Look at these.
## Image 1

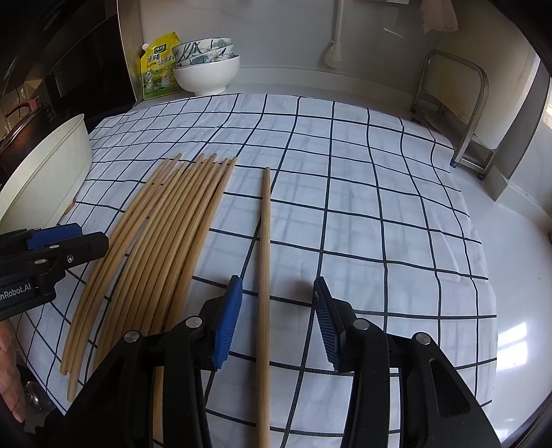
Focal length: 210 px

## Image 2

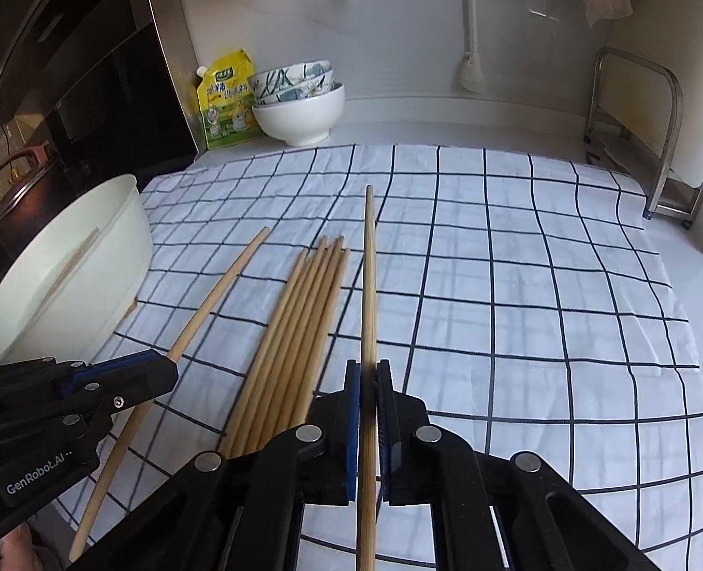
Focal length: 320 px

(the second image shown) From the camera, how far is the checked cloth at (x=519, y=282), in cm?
19.5 cm
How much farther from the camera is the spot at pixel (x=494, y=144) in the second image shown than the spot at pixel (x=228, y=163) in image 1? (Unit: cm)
16.6 cm
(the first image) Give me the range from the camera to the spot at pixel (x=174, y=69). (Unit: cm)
27.6 cm
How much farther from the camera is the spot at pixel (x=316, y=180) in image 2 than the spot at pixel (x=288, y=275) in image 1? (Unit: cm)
19.6 cm
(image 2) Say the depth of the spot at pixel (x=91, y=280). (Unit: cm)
18.4 cm
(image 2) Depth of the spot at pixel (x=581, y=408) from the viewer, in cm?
12.8 cm
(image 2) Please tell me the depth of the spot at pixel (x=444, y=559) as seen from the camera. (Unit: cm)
4.0 cm
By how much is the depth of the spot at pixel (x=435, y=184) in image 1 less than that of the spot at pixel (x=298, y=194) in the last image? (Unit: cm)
13.3 cm
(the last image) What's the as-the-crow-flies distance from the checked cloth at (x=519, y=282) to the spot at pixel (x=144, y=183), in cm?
63.4 cm
